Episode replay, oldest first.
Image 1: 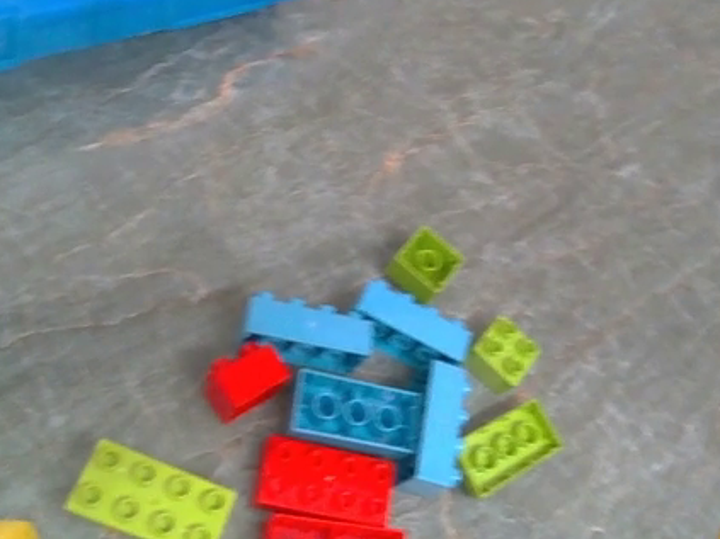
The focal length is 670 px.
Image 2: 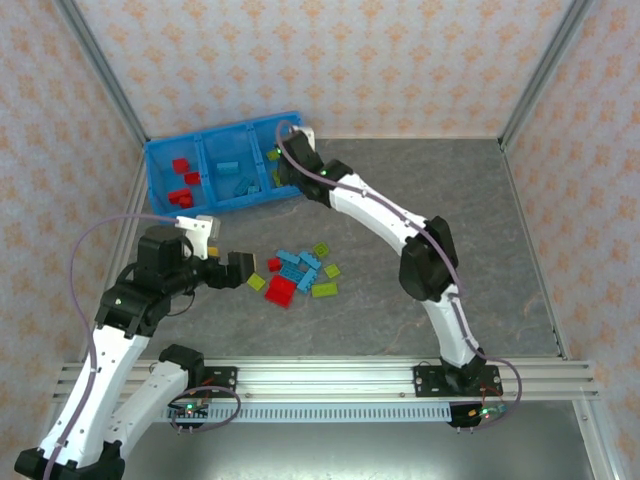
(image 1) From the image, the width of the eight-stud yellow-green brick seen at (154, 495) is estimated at 32 mm.
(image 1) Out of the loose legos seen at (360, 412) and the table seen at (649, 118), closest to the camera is the loose legos.
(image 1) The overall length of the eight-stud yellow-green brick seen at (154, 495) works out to 65 mm.
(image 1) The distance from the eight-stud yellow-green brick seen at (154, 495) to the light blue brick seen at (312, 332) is 104 mm.
